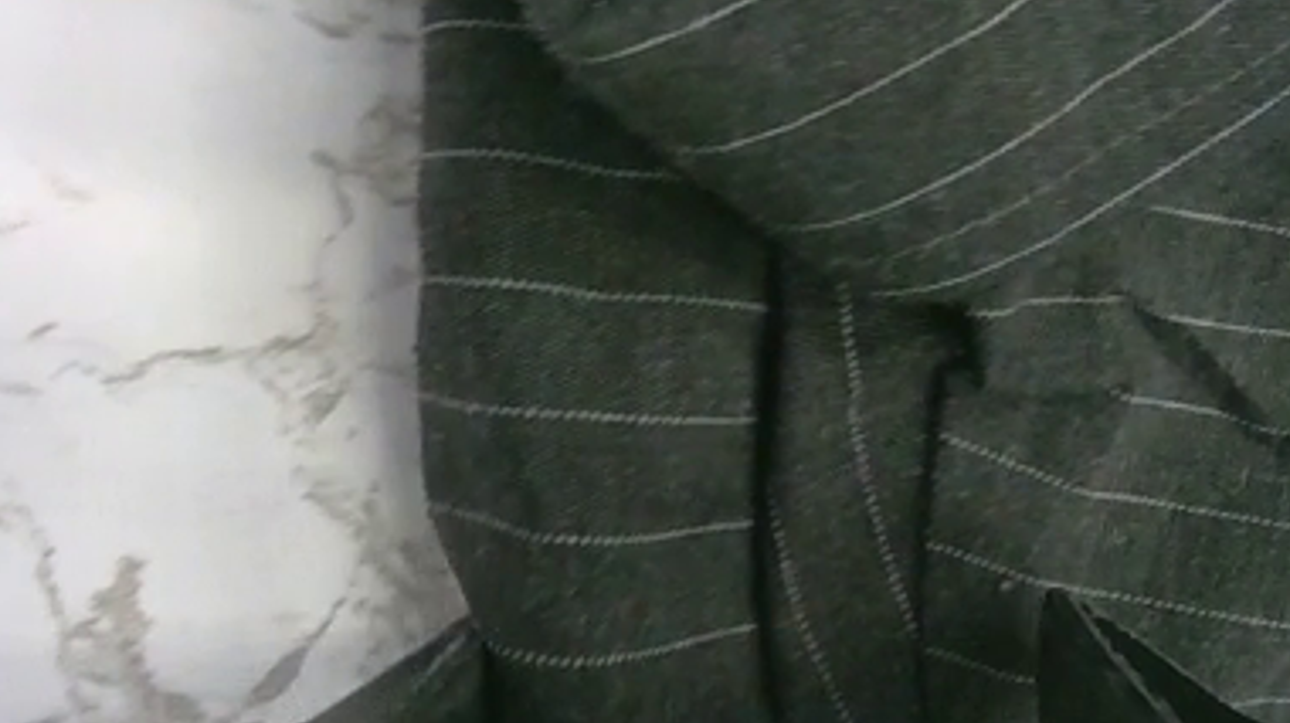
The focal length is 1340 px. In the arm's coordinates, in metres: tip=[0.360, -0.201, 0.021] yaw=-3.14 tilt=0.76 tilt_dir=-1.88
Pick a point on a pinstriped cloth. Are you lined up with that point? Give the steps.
Pinstriped cloth: at (1196, 140)
Going straight down, the gripper lands at: (774, 636)
Gap right in the image ≈ 0.039 m
Gap up in the image ≈ 0.053 m
Image right, in the arm's axes = (cos(yaw), sin(yaw)) = (cos(-3.14), sin(-3.14)) = (-1.000, -0.002)
Image up, in the arm's axes = (-sin(yaw), cos(yaw)) = (0.002, -1.000)
Move = gap right × image right + gap up × image up = 0.039 × (-1.000, -0.002) + 0.053 × (0.002, -1.000) = (-0.039, -0.053) m
Goal = tip + move = (0.360, -0.201) + (-0.039, -0.053) = (0.321, -0.254) m
Distance to move = √((-0.039)² + (-0.053)²) = 0.066 m
Lined up (within 0.02 m)? 0.066 ≥ 0.02, so no
